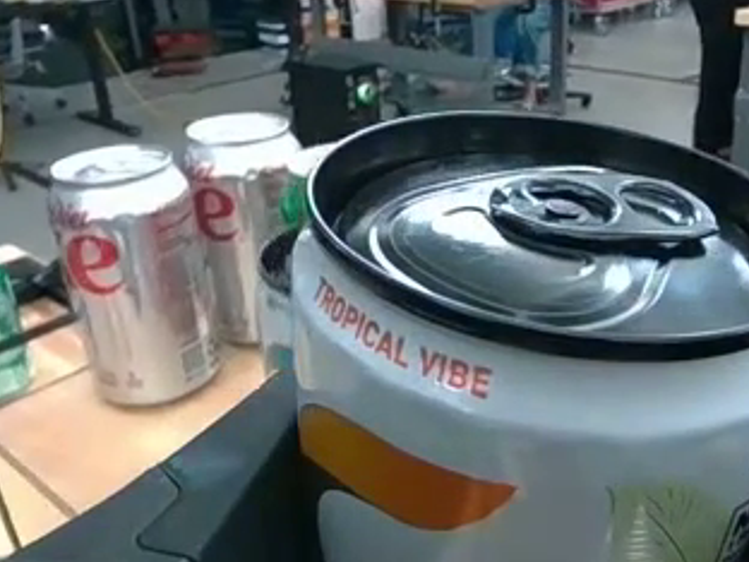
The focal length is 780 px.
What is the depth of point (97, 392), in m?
0.41
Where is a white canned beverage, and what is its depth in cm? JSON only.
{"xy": [558, 279], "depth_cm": 7.4}
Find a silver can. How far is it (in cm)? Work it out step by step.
Pixel: (243, 142)
Endpoints: (216, 302), (248, 113)
Apparent size = √((248 − 216)² + (302 − 113)²) = 192 px
Physical size ≈ 10.4 cm
Depth = focal length × physical size / apparent size = 780 × 10.4 / 192 = 42.2 cm
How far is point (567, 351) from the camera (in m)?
0.07
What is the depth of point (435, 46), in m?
3.56
